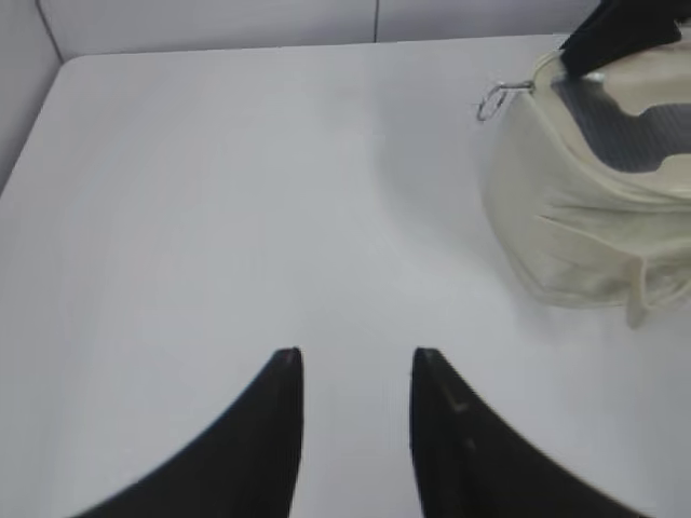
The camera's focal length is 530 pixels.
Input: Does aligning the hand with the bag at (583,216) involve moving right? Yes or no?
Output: Yes
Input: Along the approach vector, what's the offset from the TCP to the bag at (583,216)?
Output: About 240 mm
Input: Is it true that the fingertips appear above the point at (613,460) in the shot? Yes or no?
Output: Yes
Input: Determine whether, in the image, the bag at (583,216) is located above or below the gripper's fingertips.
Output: Above
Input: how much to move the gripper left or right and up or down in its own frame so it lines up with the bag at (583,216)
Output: Right 154 mm, then down 36 mm
